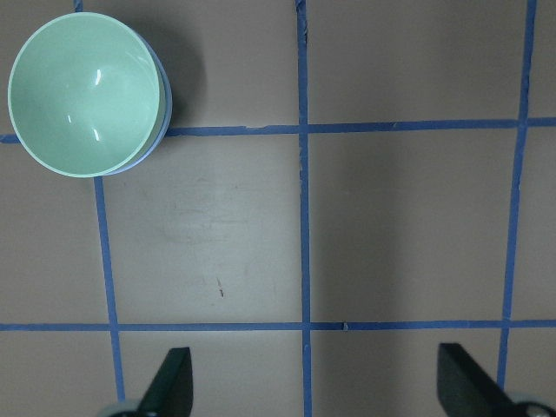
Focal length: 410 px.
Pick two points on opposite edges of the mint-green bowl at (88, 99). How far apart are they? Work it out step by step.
Physical size ≈ 15.5 cm
Opposite edges: (37, 31), (135, 162)
Apparent size = √((135 - 37)² + (162 - 31)²) = 164 px
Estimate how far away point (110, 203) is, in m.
0.490
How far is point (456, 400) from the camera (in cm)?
12.7
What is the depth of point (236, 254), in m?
0.500
